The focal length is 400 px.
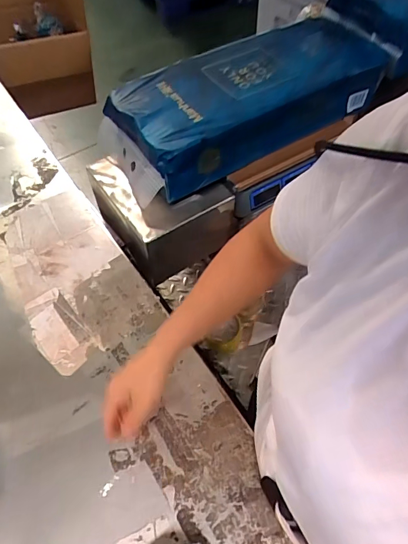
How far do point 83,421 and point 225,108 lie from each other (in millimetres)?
573

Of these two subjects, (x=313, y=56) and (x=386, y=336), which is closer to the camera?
(x=386, y=336)

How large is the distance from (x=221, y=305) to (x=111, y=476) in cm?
29.6

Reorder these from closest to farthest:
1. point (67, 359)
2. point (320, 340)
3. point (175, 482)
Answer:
point (320, 340), point (175, 482), point (67, 359)

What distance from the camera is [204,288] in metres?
0.490

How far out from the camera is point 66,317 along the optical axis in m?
0.686

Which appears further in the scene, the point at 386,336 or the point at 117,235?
the point at 117,235

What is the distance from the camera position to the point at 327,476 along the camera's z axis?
0.934 feet

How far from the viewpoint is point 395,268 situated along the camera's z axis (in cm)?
24.4

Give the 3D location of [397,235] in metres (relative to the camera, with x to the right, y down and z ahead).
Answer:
(0.116, -0.022, 0.240)

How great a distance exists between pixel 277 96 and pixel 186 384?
545mm

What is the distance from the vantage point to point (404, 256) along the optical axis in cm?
23.8

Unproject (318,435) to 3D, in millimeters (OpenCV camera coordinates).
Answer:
(84, 119, 290)

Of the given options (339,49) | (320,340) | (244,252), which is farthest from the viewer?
(339,49)

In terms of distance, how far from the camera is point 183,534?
52.1 centimetres

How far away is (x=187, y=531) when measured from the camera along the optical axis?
524mm

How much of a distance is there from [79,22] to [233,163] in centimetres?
84.9

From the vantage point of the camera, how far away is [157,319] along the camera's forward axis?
68.8 centimetres

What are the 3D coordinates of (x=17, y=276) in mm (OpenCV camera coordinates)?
(-343, 9, 735)

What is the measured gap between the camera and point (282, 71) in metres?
0.793

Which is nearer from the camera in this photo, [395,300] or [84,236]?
[395,300]

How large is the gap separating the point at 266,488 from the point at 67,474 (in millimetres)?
281

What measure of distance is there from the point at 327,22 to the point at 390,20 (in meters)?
0.164
